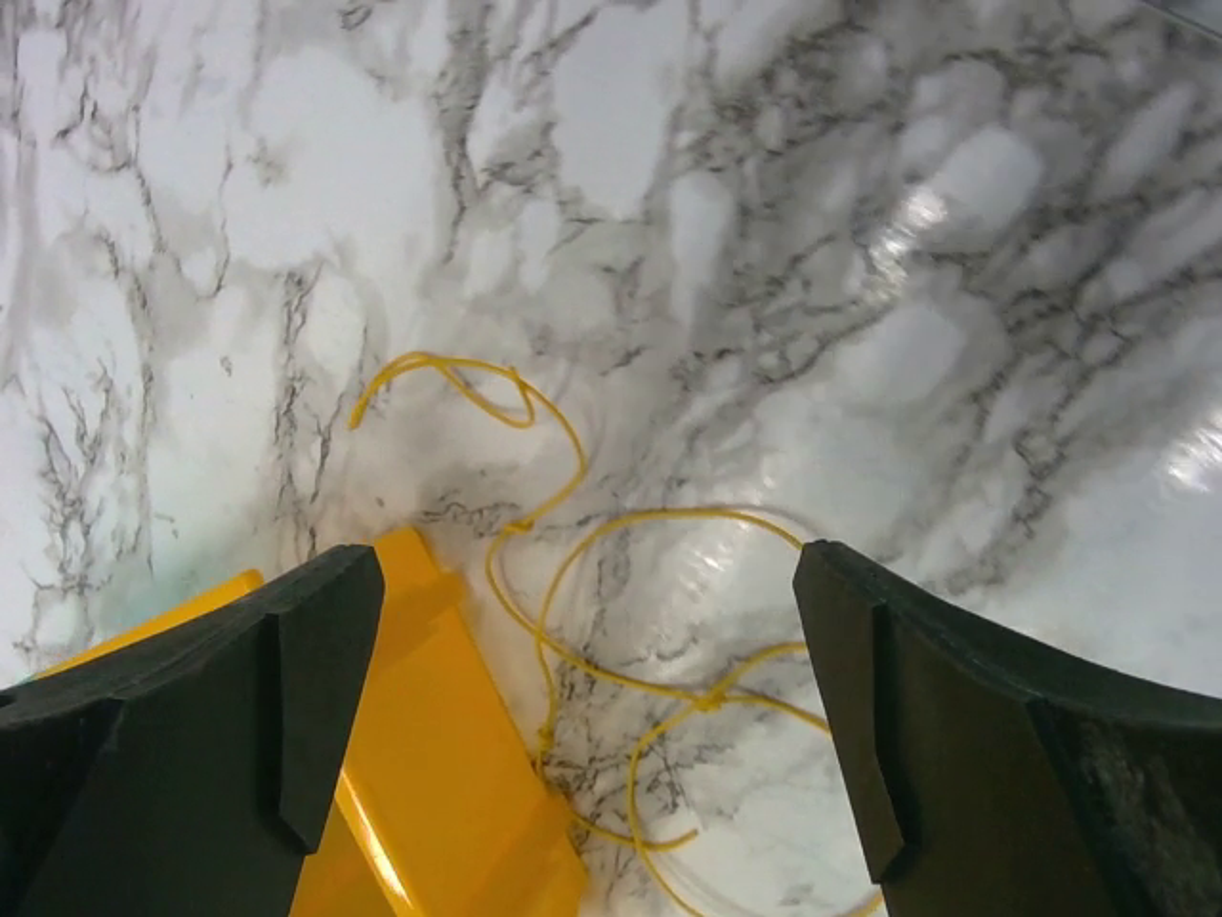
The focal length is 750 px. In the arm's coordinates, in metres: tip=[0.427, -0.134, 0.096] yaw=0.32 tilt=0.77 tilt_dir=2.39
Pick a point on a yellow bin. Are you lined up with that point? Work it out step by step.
Yellow bin: pixel (443, 826)
Spot straight below the gripper: (709, 475)
Error right in the image ~ -0.063 m
Error up in the image ~ -0.100 m
Image right, in the arm's axes = (cos(yaw), sin(yaw)) = (cos(0.32), sin(0.32)) = (0.949, 0.315)
Image up, in the arm's axes = (-sin(yaw), cos(yaw)) = (-0.315, 0.949)
Move = error right * image right + error up * image up = -0.063 * (0.949, 0.315) + (-0.100) * (-0.315, 0.949) = (-0.028, -0.115) m
Goal = tip + move = (0.427, -0.134) + (-0.028, -0.115) = (0.399, -0.249) m
Length of the move = sqrt((-0.028)**2 + (-0.115)**2) = 0.118 m
Lined up (within 0.02 m)? 0.118 >= 0.02, so no
